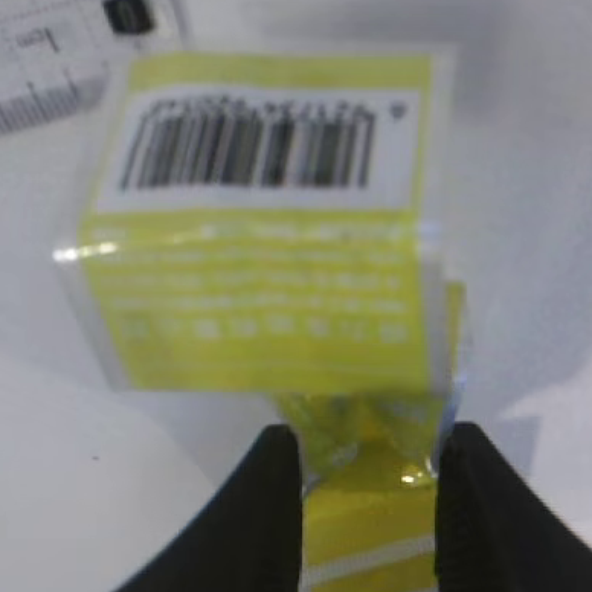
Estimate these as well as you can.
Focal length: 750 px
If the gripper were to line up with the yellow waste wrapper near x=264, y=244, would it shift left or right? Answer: left
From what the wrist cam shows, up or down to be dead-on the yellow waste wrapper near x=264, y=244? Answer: up
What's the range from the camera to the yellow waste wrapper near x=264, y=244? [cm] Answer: 7.5
